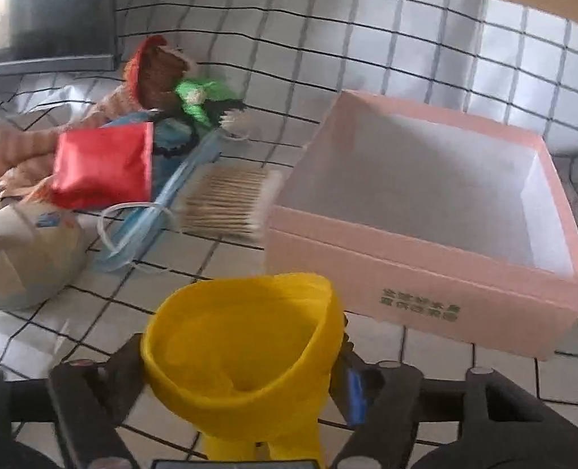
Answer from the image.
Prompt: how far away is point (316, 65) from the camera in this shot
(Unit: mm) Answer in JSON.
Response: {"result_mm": 417}

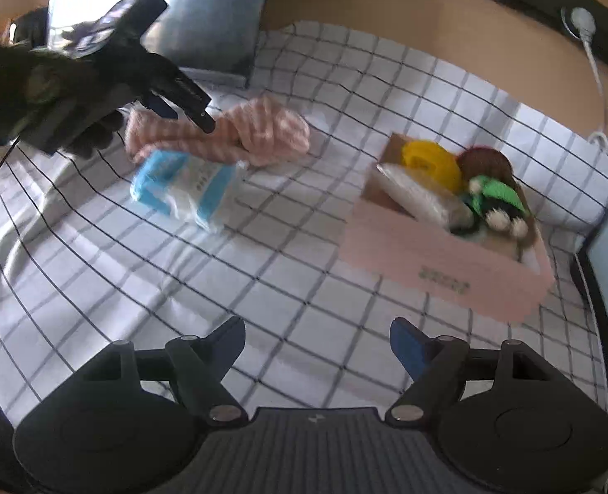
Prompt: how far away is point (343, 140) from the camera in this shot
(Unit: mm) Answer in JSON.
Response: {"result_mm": 404}

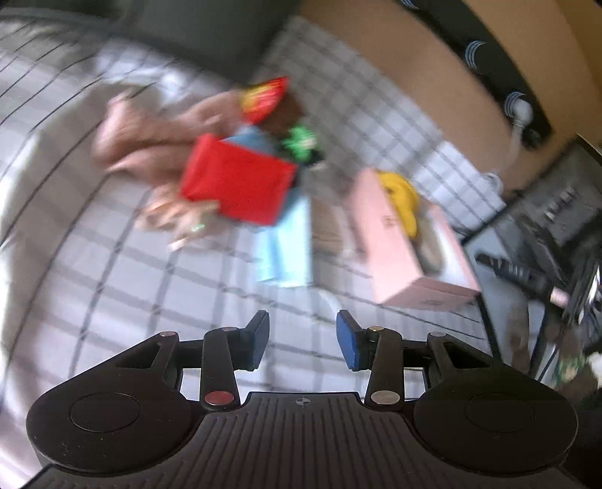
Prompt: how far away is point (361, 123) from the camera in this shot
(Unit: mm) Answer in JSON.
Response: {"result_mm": 419}

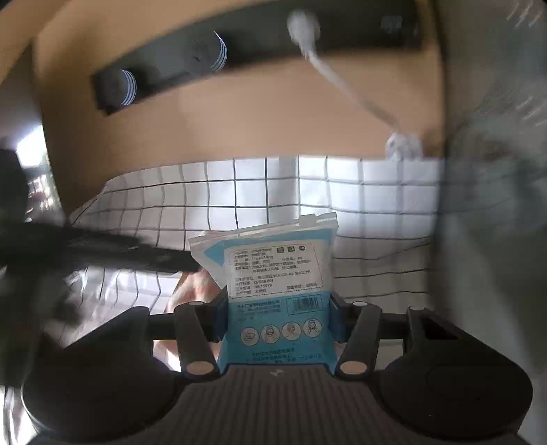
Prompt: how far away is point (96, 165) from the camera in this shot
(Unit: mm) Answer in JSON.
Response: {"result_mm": 393}

